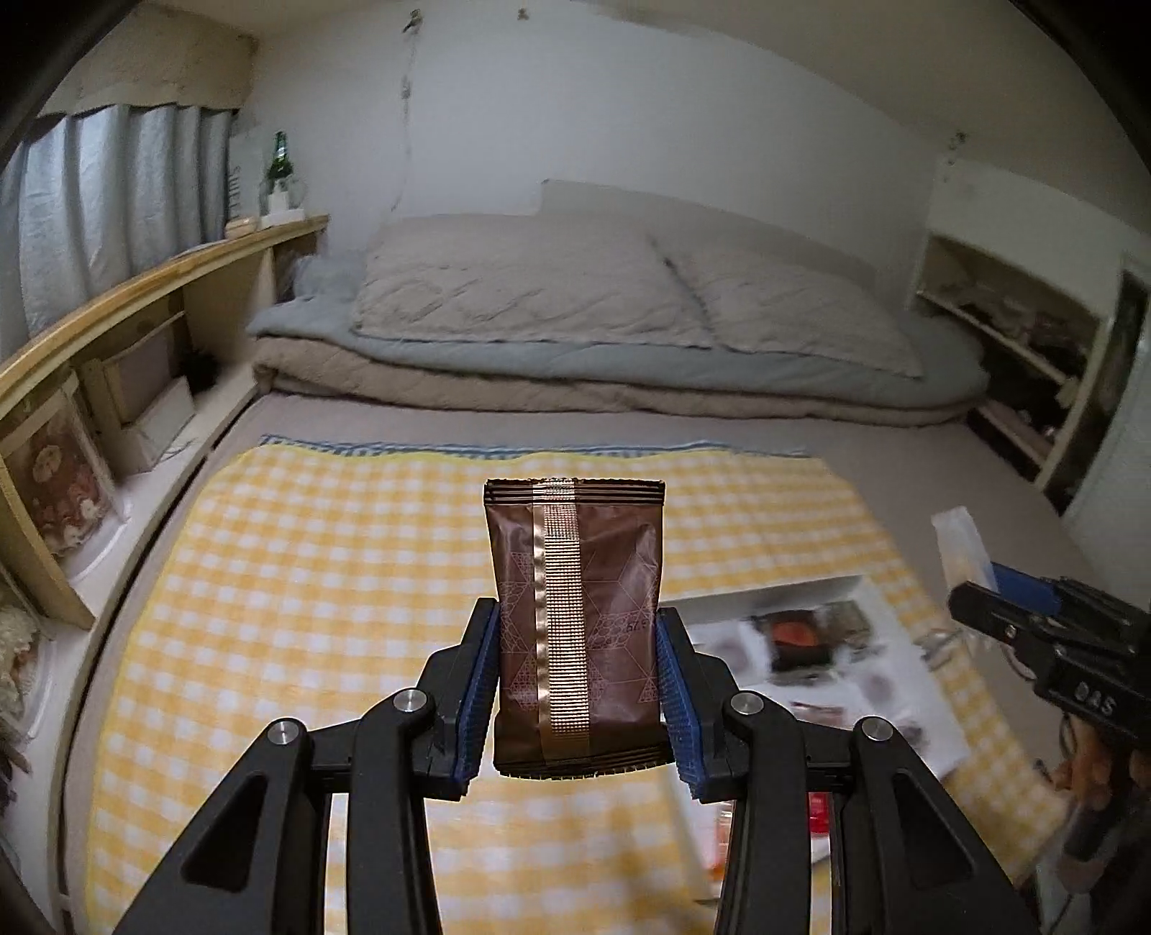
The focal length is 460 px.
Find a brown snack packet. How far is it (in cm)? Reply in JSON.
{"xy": [577, 550], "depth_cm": 10.3}
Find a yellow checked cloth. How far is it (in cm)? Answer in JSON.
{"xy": [314, 579], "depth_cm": 41.6}
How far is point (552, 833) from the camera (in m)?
0.27
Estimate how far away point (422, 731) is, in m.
0.07
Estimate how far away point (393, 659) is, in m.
0.37
